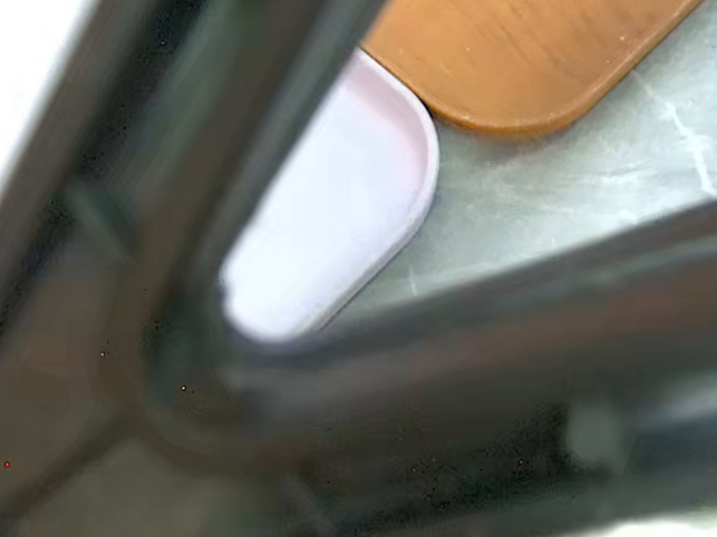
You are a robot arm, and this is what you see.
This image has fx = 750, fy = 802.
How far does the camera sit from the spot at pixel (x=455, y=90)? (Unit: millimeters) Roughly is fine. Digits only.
238

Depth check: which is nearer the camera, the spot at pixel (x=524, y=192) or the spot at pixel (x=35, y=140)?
spot at pixel (x=35, y=140)

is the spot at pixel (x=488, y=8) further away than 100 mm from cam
Yes

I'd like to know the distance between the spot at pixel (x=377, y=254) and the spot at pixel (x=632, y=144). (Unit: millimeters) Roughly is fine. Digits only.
86

